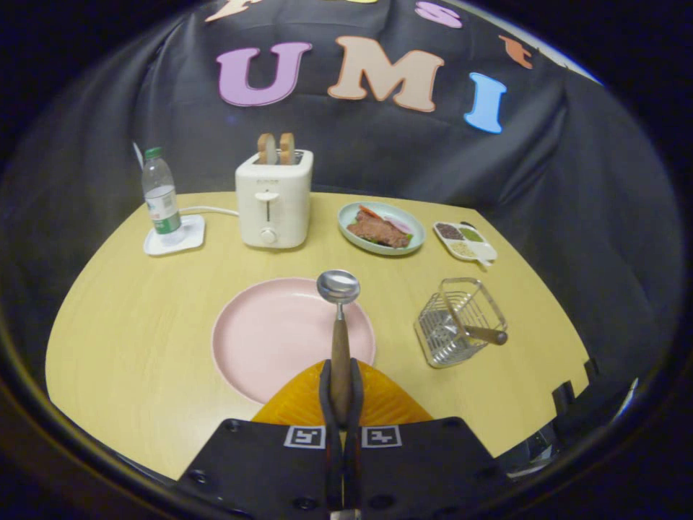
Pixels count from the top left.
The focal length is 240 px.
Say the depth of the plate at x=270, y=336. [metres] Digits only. 0.285
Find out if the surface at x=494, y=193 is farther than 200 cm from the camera No.
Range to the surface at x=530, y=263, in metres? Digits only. 0.829
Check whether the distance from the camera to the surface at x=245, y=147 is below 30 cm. No.
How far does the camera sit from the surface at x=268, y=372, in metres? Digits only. 0.244
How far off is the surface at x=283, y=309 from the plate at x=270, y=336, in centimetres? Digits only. 5.2
